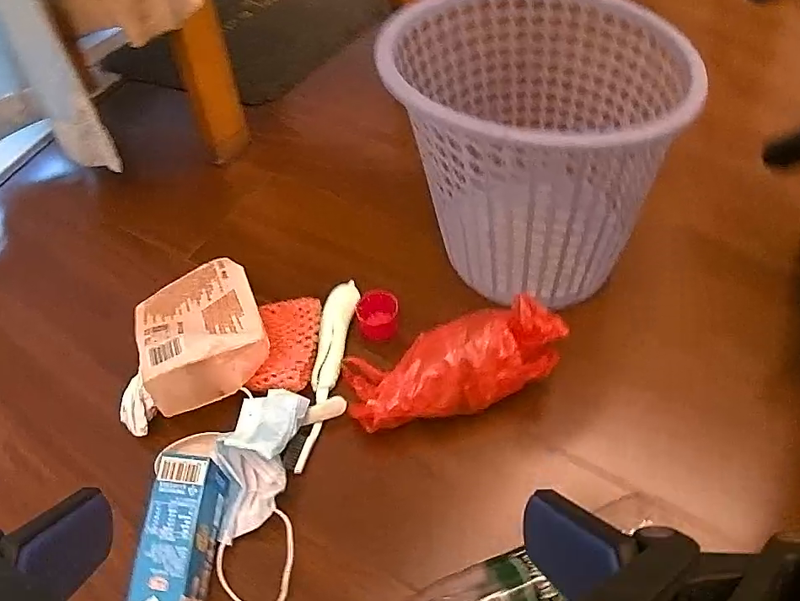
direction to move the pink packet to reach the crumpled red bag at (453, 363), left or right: right
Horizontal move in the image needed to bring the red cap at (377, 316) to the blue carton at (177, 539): left.
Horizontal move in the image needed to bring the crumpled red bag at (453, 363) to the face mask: left.
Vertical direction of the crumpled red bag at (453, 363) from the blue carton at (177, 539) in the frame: up
